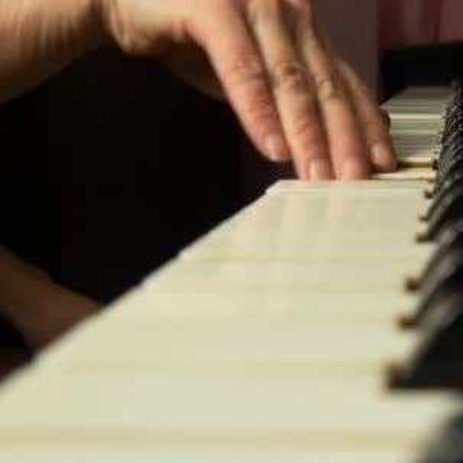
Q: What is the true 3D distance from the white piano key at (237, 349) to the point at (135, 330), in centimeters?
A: roughly 1.9 centimeters
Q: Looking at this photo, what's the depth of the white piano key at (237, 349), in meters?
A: roughly 0.252 meters
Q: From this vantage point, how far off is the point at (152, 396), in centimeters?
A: roughly 23.4 centimeters
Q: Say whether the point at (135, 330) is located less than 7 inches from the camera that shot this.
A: no
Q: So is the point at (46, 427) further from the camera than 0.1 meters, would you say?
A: yes
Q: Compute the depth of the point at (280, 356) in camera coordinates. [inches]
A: roughly 9.8 inches
